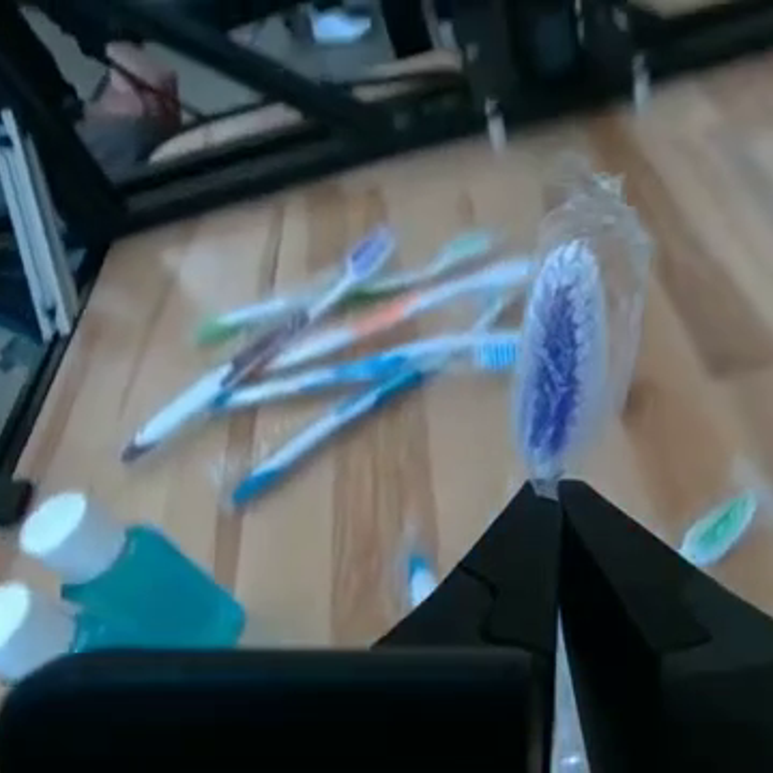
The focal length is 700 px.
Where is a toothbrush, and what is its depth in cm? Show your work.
Position in the image: (368, 256)
Edges: (126, 460), (392, 236)
Apparent span = sqrt((392 - 126)**2 + (460 - 236)**2) = 348 px
True span ~ 18.5 cm
Distance = focal length * true span / apparent span = 700 * 18.5 / 348 = 37.2 cm
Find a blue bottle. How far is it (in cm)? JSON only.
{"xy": [134, 580], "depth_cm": 23.2}
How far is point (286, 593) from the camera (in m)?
0.286
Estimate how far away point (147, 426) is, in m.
0.353
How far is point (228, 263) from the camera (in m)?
0.474
